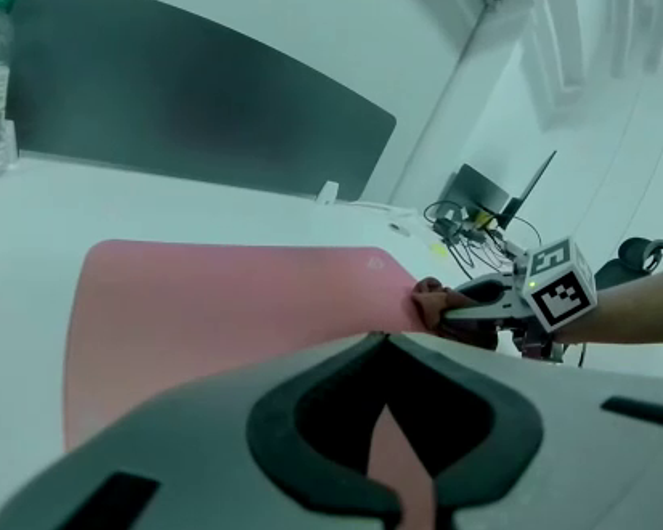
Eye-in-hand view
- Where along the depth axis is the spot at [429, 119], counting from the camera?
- 862 millimeters
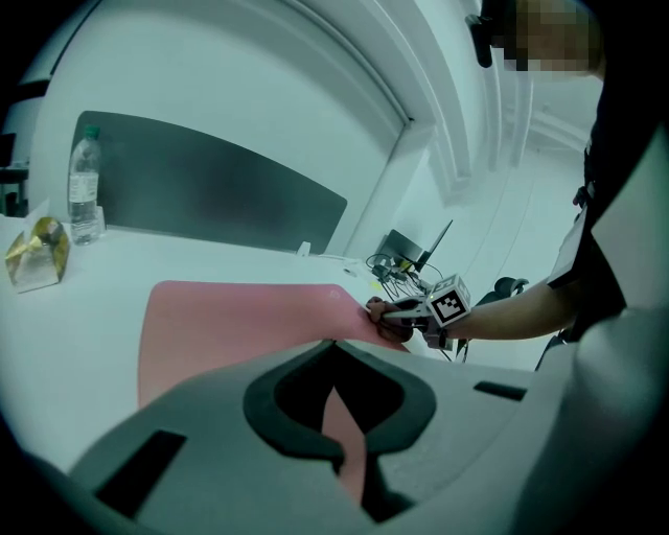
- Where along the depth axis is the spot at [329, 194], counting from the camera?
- 501 millimeters
